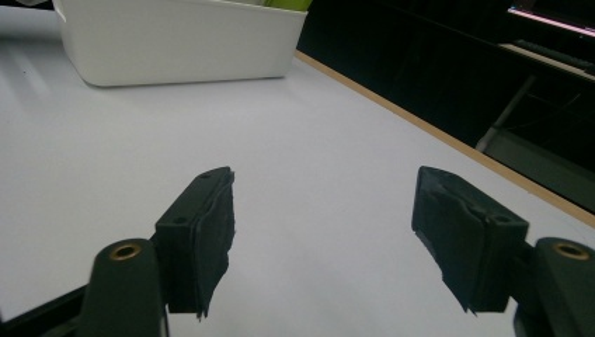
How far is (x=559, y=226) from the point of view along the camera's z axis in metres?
0.316

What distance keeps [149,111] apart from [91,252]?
0.165 m

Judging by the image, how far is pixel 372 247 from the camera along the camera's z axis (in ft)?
0.735

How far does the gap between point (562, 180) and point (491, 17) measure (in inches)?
32.76

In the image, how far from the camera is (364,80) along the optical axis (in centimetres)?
162.3

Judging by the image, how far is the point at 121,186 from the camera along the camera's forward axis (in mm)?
211

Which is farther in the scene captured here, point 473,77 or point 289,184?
point 473,77

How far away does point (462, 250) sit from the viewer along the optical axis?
7.8 cm

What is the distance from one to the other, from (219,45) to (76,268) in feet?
0.904

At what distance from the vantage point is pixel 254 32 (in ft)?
1.216

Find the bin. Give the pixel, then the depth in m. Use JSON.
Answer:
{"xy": [176, 42], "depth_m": 0.318}

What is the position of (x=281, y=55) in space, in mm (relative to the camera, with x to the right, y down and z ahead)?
(-21, -156, 423)

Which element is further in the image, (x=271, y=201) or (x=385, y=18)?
(x=385, y=18)

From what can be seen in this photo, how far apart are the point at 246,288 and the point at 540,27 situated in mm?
1728

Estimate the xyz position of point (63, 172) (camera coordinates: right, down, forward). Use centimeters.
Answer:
(-16.0, 0.3, 20.8)

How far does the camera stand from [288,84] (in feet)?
1.449

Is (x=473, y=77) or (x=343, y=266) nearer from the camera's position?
(x=343, y=266)

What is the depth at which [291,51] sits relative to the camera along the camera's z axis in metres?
0.429
